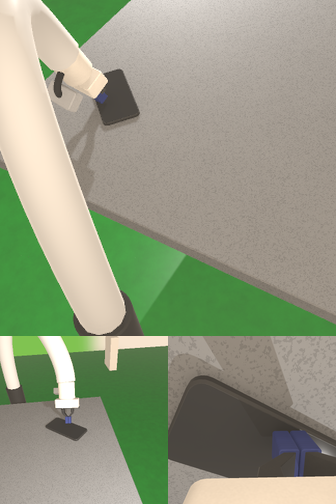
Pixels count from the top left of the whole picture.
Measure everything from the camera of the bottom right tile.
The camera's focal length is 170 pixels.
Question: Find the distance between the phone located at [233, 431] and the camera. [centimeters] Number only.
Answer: 11.7

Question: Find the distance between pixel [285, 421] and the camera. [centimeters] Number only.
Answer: 11.3

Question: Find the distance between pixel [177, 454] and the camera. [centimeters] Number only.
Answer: 12.9

